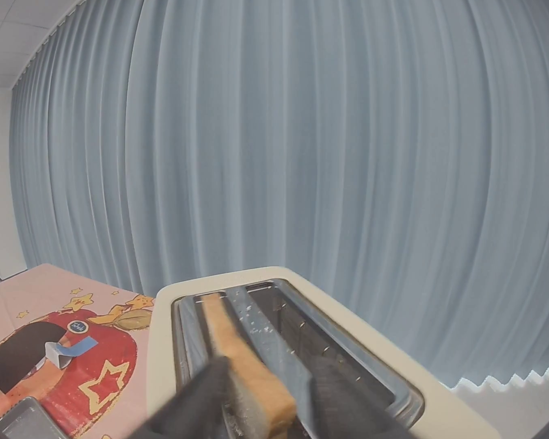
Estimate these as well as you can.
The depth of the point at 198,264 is 39 in.
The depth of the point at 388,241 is 29 in.
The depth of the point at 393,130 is 27 in.
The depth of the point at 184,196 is 39 in.
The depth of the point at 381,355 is 3 in.
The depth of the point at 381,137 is 28 in.
